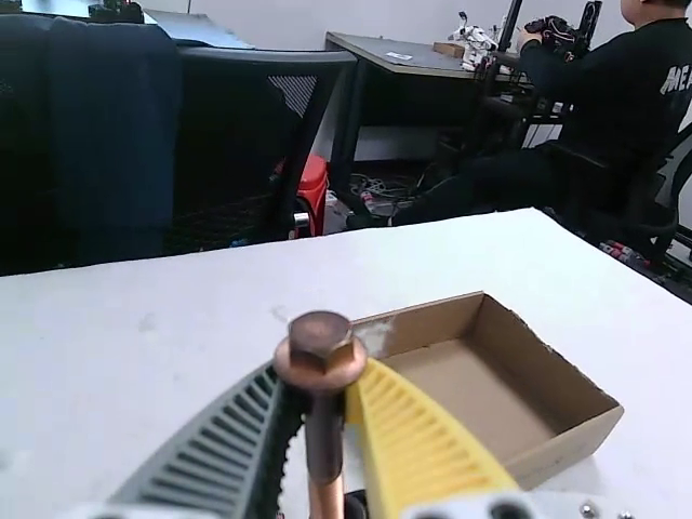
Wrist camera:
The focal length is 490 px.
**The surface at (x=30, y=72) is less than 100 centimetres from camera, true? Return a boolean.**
true

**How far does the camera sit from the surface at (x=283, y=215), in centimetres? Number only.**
97.4

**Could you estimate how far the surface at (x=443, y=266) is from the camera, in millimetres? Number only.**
705

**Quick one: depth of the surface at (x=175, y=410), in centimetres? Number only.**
41.4

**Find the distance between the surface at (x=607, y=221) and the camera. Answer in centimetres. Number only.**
164.7

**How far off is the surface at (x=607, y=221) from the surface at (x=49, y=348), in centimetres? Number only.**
167.1

